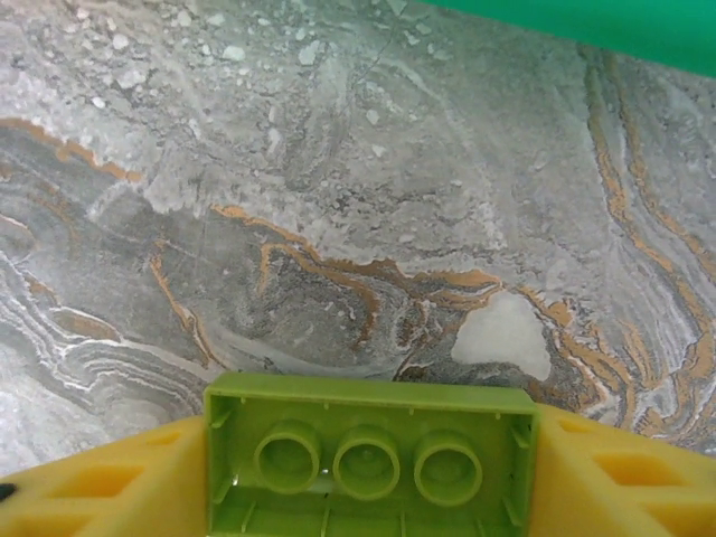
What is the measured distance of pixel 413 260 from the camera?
0.304ft

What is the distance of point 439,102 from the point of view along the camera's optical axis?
8.9 cm

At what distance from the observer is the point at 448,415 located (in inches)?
3.40

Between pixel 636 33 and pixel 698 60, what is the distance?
1.1 centimetres

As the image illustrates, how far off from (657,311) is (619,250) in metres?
0.016

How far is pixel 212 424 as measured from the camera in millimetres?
85

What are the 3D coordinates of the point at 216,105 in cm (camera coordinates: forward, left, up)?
(9.1, 3.0, 3.4)

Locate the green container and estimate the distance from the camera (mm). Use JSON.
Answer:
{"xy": [582, 28], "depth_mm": 61}

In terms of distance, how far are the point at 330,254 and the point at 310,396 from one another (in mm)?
30

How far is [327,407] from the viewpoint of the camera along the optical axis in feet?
0.285

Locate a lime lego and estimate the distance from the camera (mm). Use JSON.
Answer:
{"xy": [369, 442], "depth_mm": 84}

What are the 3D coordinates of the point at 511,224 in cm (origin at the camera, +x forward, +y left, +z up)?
(9.1, -3.2, 0.9)

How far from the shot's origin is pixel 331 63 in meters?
0.089

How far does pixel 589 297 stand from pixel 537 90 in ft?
0.144

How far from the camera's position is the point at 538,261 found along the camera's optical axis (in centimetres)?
9.1

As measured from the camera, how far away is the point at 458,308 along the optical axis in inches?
3.68
